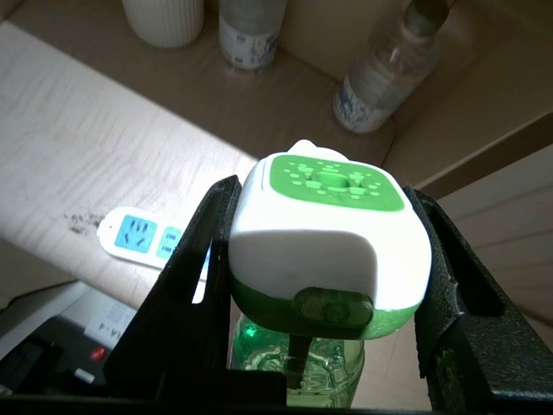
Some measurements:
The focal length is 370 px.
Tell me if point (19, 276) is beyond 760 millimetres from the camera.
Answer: yes
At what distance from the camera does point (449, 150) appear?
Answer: 294 millimetres
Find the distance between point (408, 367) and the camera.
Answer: 1165 millimetres
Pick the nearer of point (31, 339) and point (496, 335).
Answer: point (496, 335)
